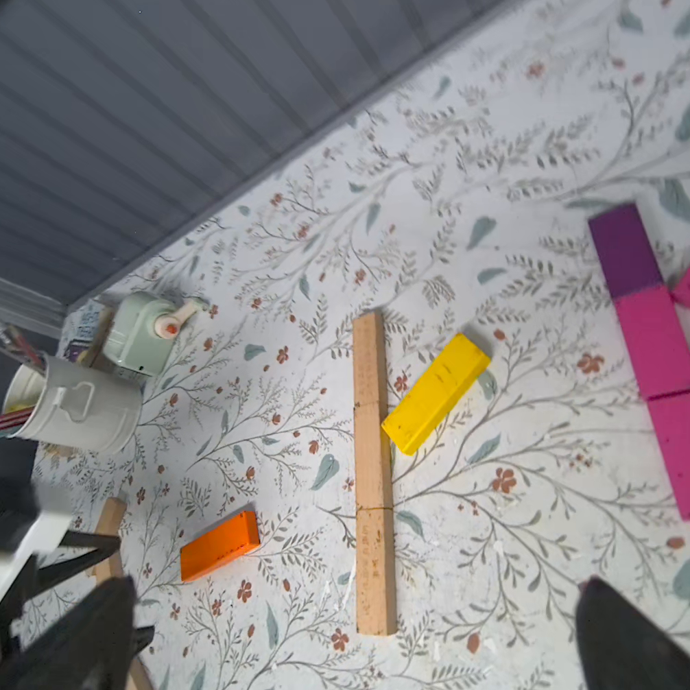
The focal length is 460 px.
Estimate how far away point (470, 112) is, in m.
0.426
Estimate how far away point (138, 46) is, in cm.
47.5
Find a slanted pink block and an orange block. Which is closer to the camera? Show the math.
Slanted pink block: at (646, 311), depth: about 27.7 cm
Orange block: at (234, 537), depth: about 41.0 cm
Compare the depths: 27.7 < 41.0
Answer: slanted pink block
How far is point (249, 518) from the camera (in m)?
0.413
